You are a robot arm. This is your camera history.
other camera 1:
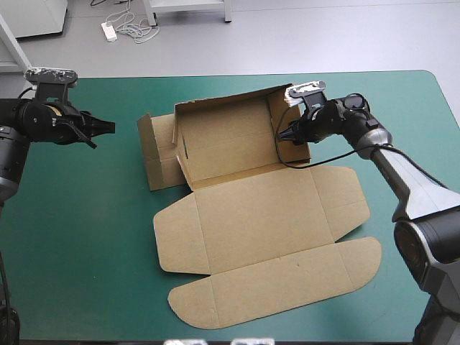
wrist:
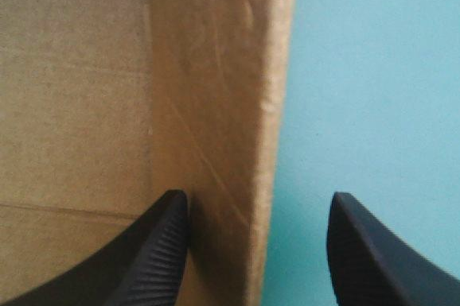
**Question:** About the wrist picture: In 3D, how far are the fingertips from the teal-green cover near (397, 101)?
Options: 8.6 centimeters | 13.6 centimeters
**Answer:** 13.6 centimeters

